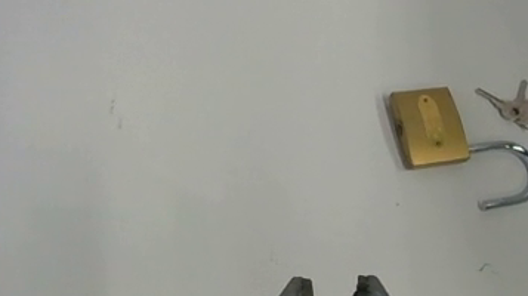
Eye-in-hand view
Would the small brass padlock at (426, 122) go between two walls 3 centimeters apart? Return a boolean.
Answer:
False
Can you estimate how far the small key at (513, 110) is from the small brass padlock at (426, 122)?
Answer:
Somewhere around 9.0 centimeters.
